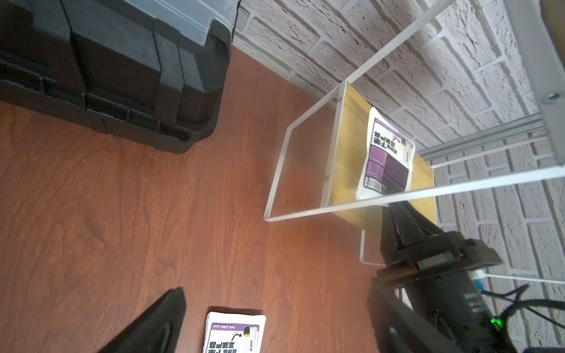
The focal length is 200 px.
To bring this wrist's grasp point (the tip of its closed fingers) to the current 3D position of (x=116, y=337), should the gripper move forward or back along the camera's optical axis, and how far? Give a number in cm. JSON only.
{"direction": "back", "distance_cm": 3.6}

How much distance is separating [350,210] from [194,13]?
9.66 inches

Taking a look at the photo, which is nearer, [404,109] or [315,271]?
[315,271]

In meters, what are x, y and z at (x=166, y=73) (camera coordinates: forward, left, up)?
(0.156, 0.088, 0.079)

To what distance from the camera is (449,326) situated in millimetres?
171

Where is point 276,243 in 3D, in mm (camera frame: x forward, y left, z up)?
(369, 4, -108)

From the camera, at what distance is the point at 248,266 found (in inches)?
13.06

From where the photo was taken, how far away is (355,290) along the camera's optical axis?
45.7 centimetres

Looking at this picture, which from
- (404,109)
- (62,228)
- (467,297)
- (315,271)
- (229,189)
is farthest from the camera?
(404,109)

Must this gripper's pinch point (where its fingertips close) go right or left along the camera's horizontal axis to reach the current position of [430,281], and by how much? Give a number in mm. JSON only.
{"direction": "right", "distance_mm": 148}

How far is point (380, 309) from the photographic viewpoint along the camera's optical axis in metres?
0.09

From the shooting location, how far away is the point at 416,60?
420 millimetres

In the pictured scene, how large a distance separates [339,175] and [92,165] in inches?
12.25

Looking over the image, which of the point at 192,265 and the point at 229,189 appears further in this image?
the point at 229,189

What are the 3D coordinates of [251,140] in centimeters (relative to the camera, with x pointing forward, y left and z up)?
(38.3, 5.2, 7.3)

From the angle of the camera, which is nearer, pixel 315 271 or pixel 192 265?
pixel 192 265

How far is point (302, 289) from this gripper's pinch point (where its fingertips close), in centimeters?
32.4

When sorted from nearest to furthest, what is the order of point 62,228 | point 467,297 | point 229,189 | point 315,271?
1. point 467,297
2. point 62,228
3. point 229,189
4. point 315,271

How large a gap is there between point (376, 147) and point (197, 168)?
0.26 meters

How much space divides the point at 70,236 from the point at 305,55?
18.83 inches

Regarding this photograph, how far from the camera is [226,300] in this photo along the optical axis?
30.3cm

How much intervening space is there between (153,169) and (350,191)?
0.901ft

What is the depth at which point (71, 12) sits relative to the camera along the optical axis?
0.13 meters

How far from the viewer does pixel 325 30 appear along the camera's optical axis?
381 millimetres

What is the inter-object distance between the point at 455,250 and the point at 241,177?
29.7cm

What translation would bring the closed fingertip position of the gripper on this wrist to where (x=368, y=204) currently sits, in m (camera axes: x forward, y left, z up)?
(0.098, -0.087, 0.029)

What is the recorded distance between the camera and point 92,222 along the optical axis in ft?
0.78
